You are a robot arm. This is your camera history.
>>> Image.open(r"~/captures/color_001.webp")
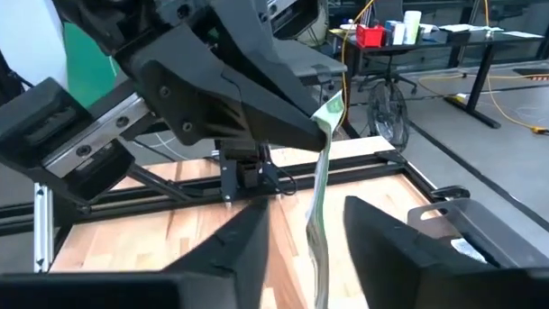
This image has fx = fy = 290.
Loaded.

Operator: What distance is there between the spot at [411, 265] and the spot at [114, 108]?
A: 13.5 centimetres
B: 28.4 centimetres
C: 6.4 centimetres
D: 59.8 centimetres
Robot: A: 13.5 centimetres
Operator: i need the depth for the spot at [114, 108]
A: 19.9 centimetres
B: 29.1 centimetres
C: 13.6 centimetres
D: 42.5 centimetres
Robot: C: 13.6 centimetres
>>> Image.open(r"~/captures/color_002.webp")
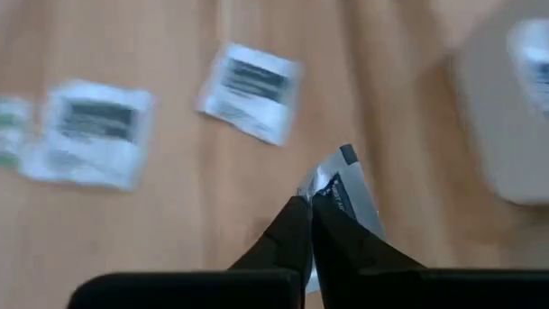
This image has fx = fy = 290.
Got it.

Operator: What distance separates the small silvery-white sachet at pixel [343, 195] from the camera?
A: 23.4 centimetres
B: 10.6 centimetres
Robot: B: 10.6 centimetres
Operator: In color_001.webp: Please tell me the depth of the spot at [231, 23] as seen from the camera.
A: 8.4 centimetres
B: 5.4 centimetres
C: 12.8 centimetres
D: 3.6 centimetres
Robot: C: 12.8 centimetres
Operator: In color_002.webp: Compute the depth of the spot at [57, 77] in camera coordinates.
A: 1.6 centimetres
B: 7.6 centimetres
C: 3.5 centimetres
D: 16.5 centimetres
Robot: D: 16.5 centimetres
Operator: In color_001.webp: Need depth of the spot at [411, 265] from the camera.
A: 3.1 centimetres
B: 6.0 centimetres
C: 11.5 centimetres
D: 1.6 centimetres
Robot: B: 6.0 centimetres
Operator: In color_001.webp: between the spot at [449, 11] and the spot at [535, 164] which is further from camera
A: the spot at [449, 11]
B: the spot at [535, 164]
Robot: A: the spot at [449, 11]
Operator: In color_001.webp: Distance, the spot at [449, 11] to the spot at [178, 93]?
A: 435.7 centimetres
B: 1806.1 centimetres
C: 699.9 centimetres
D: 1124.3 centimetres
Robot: A: 435.7 centimetres
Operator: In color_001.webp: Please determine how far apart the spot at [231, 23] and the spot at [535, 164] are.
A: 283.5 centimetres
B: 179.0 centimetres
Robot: A: 283.5 centimetres
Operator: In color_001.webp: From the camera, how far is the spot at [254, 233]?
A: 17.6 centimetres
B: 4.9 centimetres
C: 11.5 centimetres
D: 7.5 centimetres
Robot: D: 7.5 centimetres
